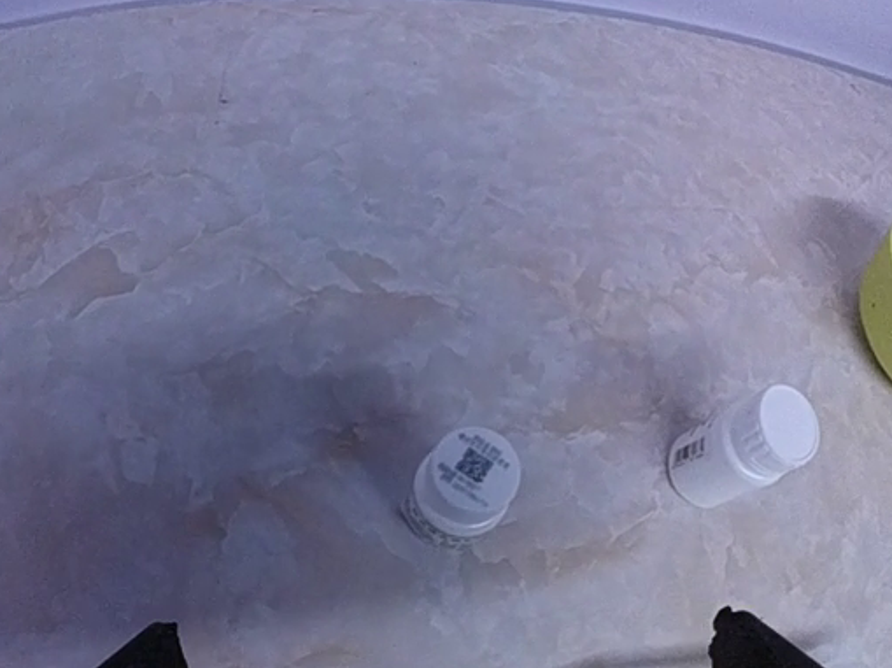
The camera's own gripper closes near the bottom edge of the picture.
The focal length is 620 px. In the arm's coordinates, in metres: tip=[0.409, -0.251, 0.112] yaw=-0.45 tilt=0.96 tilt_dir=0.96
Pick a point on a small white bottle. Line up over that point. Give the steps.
Small white bottle: pixel (764, 435)
Spot straight below the gripper: (379, 656)
Gap right in the picture ≈ 0.117 m
Gap up in the picture ≈ 0.060 m
Picture right, in the arm's axes = (cos(yaw), sin(yaw)) = (cos(-0.45), sin(-0.45)) = (0.900, -0.435)
Picture up, in the arm's axes = (-sin(yaw), cos(yaw)) = (0.435, 0.900)
Move = gap right * picture right + gap up * picture up = 0.117 * (0.900, -0.435) + 0.060 * (0.435, 0.900) = (0.131, 0.003) m
Goal = tip + move = (0.409, -0.251) + (0.131, 0.003) = (0.540, -0.248) m
Distance to move = sqrt(0.131^2 + 0.003^2) = 0.131 m
Already lined up (within 0.02 m)? 0.131 >= 0.02, so no
